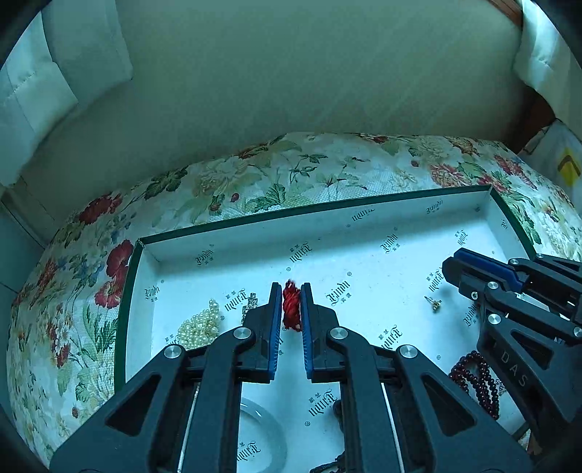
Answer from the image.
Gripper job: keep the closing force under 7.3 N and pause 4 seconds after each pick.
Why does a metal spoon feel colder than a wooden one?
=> Metal conducts heat away from your hand faster than wood does.
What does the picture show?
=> A black gripper reaches over a white, dark-rimmed tray holding small jewellery-like items, on a flower-patterned cloth.
What's the camera depth reading for point column 341, row 293 (cm)?
=> about 14.8 cm
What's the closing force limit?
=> The closing force must stay under 7.3 N.
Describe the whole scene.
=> A white tray with a dark green rim lies on a cloth printed with red flowers and green leaves. Small items, including pale beads and a string of dark beads, are spread over the tray, which has small dark printed marks. Black gripper parts cover much of the foreground, and a plain pale greenish surface rises behind.
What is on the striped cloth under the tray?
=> The cloth is floral rather than striped, and a white tray with a dark green rim sits on it.
